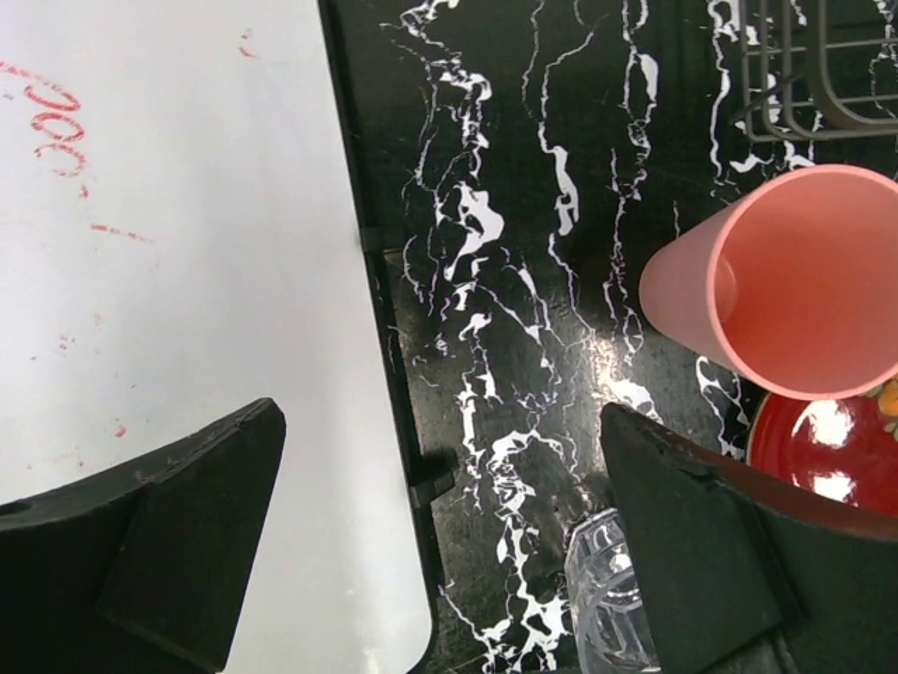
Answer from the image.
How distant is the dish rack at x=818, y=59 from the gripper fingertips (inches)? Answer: Approx. 7.9 inches
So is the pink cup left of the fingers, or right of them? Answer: Right
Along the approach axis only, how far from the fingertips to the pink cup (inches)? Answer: Approx. 5.0 inches
